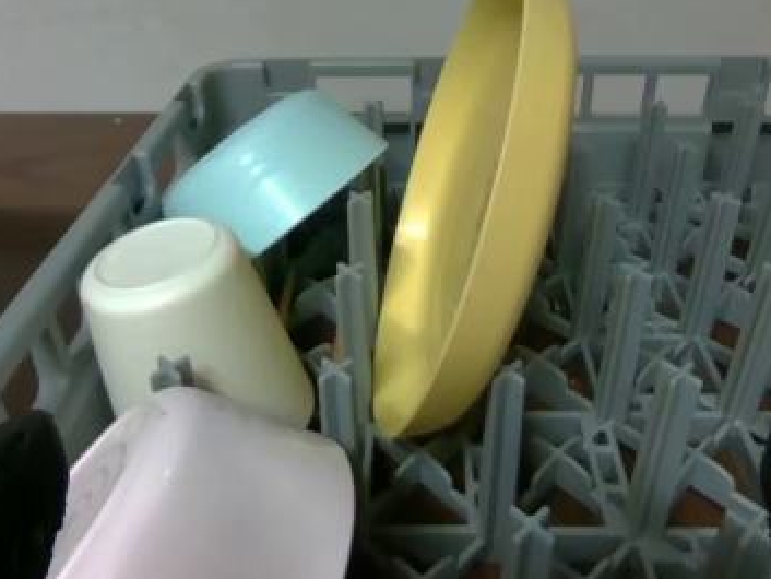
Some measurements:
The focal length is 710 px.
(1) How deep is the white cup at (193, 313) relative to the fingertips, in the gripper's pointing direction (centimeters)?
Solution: 12.8 cm
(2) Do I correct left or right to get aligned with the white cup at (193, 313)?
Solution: left
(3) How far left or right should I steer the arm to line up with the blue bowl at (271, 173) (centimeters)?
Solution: left: 5.7 cm
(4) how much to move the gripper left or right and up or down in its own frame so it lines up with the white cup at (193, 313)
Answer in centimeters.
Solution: left: 6.9 cm; down: 5.8 cm
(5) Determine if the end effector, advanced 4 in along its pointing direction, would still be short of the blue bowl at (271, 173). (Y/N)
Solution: Y
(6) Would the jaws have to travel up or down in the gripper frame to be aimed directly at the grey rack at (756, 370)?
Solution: down
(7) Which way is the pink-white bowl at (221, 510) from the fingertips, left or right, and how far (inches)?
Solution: left: 1.5 in
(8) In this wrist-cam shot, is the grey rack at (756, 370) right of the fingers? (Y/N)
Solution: Y
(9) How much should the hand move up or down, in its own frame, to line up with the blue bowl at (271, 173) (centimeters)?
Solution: down: 4.1 cm
